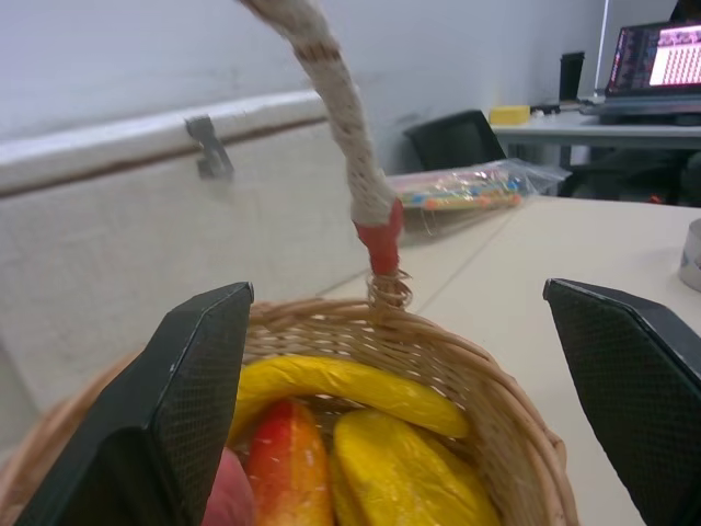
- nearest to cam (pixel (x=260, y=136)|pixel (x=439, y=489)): pixel (x=439, y=489)
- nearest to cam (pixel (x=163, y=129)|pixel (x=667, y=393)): pixel (x=667, y=393)
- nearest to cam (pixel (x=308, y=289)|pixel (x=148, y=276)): pixel (x=148, y=276)
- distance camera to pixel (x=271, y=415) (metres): 0.249
